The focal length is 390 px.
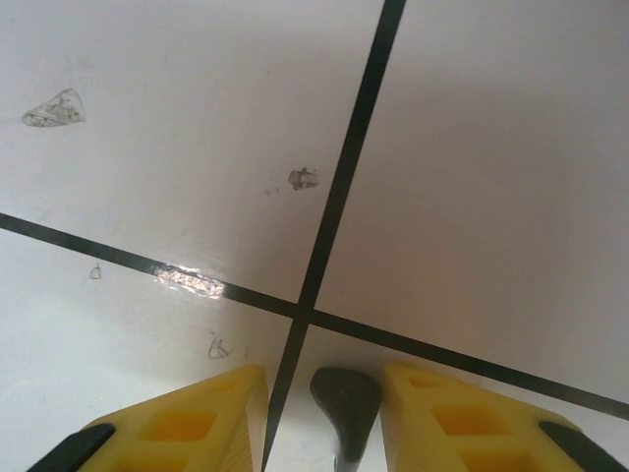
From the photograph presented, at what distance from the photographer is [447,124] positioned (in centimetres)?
7.6

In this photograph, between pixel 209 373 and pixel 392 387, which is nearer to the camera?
pixel 392 387

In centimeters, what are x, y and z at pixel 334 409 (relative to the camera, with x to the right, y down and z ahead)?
(0.5, 4.0, 9.1)

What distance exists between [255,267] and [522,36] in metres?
0.07

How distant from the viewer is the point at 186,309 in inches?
3.72

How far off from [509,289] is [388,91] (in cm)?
4.9

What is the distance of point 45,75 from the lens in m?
0.08

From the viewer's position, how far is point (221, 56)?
0.255ft

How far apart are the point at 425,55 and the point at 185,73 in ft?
0.16

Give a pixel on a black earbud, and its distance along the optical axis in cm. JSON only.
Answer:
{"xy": [346, 401], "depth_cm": 9.0}

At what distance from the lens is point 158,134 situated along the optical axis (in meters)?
0.08

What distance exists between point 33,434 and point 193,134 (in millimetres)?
101

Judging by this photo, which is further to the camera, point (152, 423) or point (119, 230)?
point (119, 230)

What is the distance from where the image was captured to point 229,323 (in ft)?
0.31

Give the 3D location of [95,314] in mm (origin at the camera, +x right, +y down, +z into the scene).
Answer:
(-56, 19, 98)

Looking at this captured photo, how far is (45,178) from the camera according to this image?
0.294ft

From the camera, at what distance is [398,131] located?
0.08 m
